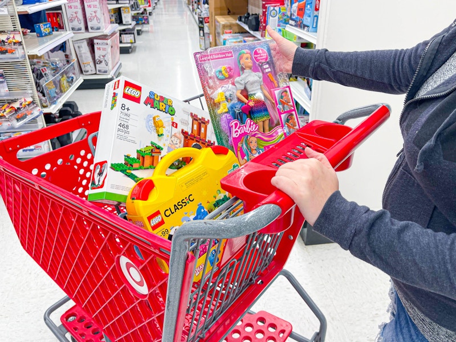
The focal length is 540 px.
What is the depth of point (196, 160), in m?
1.233
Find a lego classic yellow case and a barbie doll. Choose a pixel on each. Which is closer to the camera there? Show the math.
Lego classic yellow case: pixel (182, 194), depth: about 117.3 cm
Barbie doll: pixel (252, 92), depth: about 134.8 cm
Comparison: 117.3 < 134.8
Closer to the camera: lego classic yellow case
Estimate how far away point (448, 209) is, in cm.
96.2
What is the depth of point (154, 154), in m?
1.271
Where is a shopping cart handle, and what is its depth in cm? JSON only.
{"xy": [334, 161], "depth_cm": 103.2}
